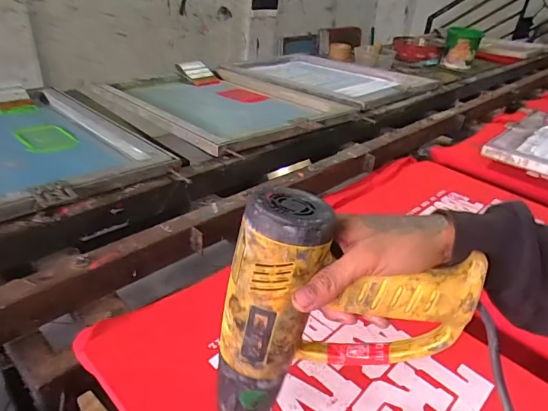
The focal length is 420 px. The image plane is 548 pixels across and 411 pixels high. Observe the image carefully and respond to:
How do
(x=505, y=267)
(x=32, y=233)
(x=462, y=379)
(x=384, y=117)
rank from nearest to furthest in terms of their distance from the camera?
(x=505, y=267) < (x=462, y=379) < (x=32, y=233) < (x=384, y=117)

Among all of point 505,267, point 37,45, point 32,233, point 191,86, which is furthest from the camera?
point 37,45

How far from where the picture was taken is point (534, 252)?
0.317 metres

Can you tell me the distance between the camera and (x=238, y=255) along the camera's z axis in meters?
0.327

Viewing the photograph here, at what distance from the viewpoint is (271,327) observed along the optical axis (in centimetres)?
33.0

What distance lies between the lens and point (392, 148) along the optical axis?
3.439ft

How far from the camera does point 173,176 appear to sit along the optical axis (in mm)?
778

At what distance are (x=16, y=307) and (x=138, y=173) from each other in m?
0.307

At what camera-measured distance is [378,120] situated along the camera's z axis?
1180 millimetres

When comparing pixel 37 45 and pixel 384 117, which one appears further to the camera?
pixel 37 45

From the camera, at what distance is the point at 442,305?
1.037 ft

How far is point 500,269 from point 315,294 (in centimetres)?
14.6

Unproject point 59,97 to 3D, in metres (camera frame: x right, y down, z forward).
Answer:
(-0.545, -0.275, 1.069)

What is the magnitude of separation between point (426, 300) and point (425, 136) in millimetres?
910

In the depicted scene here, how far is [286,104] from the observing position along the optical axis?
1182mm

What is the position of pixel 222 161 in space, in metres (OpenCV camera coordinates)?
(-0.104, -0.088, 0.850)

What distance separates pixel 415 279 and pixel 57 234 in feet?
1.824

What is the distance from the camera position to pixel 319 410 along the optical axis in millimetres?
466

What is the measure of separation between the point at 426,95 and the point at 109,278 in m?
1.146

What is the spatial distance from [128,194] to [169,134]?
0.876 ft

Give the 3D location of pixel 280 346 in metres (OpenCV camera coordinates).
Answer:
(0.005, 0.114, 0.338)

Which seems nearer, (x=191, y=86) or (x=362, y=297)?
(x=362, y=297)
